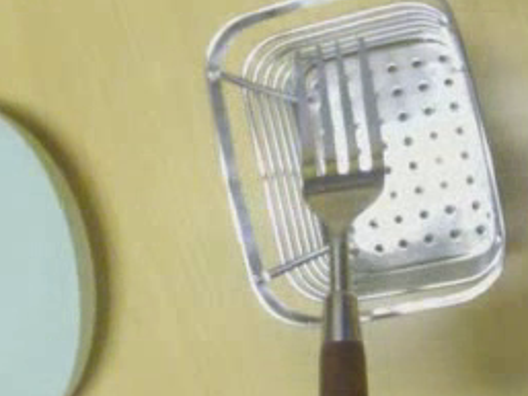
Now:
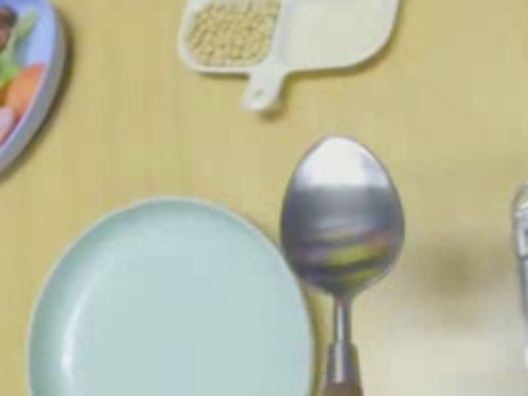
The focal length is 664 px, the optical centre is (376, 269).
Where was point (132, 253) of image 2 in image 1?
out of view
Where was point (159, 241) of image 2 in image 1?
out of view
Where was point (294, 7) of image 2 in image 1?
out of view
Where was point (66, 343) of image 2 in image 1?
out of view
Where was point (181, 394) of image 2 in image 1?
out of view
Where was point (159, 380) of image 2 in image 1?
out of view
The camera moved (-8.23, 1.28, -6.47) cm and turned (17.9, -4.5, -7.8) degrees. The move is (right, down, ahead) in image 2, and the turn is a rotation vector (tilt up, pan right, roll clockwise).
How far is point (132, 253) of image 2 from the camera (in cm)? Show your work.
In image 1: out of view, so can't triangulate
Estimated depth ≈ 40.4 cm
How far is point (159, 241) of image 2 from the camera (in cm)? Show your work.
In image 1: out of view, so can't triangulate
Estimated depth ≈ 40.0 cm
